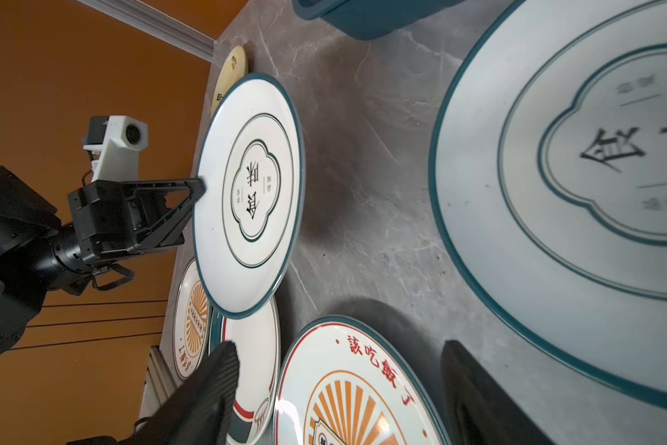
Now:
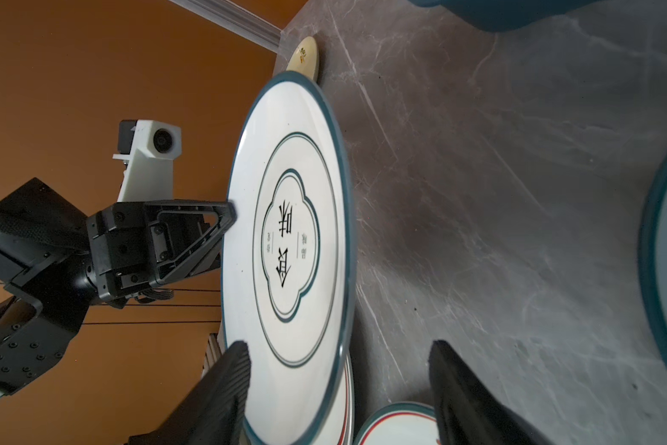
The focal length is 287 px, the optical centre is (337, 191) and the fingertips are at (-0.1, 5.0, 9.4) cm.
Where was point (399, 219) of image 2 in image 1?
[312, 190]
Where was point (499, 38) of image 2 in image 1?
[371, 45]
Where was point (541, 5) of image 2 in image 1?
[387, 20]
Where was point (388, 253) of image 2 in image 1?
[306, 219]
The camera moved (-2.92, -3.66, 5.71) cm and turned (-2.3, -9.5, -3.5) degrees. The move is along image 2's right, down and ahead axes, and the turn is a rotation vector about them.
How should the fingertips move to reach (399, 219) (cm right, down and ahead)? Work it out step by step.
Match in image 1: (312, 190)
Lens distortion: small
Corrected for the turn = (312, 190) rotated by (2.3, 9.5, 3.5) degrees = (360, 178)
Parallax in y = 178 − 219 = -41 px
Pixels from centre = 178 − 191 = -13 px
Depth = (focal length × move down − pixels from centre × move ahead) ÷ parallax = (287 × (-3.66) − (-13) × 5.71) ÷ (-41) = (-1050.42 − (-74.23)) ÷ (-41) = -976.19 ÷ (-41) = 23.8 cm
Right of the camera = (x − centre x) × depth ÷ focal length = (399 − 337) × 23.8 ÷ 287 = 5.1 cm
Down from the camera = (y − centre y) × depth ÷ focal length = (219 − 191) × 23.8 ÷ 287 = 2.3 cm
Offset = (right, down, depth) − fingertips = (5.1, 2.3, 23.8) − (-0.1, 5.0, 9.4) = (5.2, -2.7, 14.4) cm
If I closed now, would that point be between the fingertips? no
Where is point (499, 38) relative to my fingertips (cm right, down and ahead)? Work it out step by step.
Match in image 1: (371, 45)
Lens distortion: small
Corrected for the turn = (371, 45) rotated by (2.3, 9.5, 3.5) degrees = (432, 28)
Parallax in x = 432 − 499 = -67 px
Pixels from centre = 432 − 337 = 95 px
Depth = (focal length × move right − pixels from centre × move ahead) ÷ parallax = (287 × (-2.92) − 95 × 5.71) ÷ (-67) = (-838.04 − 542.45) ÷ (-67) = -1380.49 ÷ (-67) = 20.6 cm
Right of the camera ≈ 11.6 cm
Down from the camera ≈ -10.3 cm
Offset = (right, down, depth) − fingertips = (11.6, -10.3, 20.6) − (-0.1, 5.0, 9.4) = (11.7, -15.3, 11.2) cm
If I closed now, would that point be between the fingertips? no
